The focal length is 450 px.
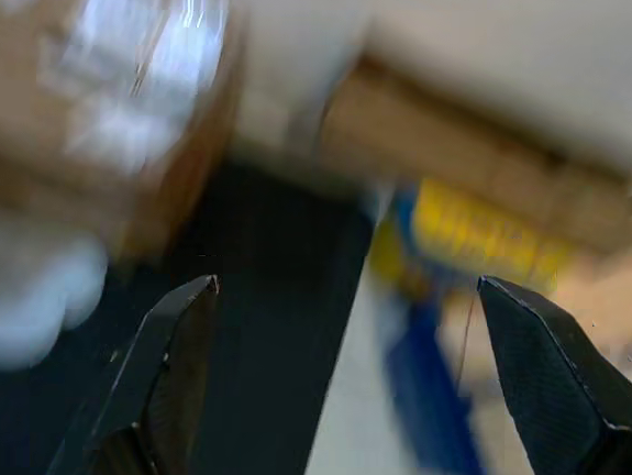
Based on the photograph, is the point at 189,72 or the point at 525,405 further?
the point at 189,72

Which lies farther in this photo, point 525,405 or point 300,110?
point 300,110

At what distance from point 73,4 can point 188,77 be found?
0.617ft

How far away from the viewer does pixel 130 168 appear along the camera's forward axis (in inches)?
20.85

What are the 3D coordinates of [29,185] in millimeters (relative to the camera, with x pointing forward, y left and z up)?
(646, 420, 76)

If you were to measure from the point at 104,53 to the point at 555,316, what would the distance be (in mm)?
721

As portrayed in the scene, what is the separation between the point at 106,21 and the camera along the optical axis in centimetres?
64.6

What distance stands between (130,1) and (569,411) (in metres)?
0.760

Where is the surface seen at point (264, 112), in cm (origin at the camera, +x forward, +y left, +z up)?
(83.8, 9.8, 23.4)

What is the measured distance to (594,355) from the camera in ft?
0.248

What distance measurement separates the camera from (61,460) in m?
0.060

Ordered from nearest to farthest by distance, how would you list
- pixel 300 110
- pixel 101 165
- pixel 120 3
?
pixel 101 165 → pixel 120 3 → pixel 300 110

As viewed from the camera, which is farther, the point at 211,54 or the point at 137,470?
the point at 211,54

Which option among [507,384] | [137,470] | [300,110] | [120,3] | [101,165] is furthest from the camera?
[300,110]

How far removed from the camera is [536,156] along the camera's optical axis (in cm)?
66.0

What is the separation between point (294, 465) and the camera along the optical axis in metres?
0.719

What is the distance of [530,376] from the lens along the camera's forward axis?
0.280 ft

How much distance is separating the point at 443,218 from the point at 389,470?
0.449 m

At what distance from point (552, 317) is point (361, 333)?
30.64 inches

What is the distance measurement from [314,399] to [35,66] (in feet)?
2.142

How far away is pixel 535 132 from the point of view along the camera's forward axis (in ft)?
2.342

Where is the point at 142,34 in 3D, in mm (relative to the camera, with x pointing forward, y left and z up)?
(657, 258, 301)

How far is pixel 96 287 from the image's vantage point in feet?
2.512
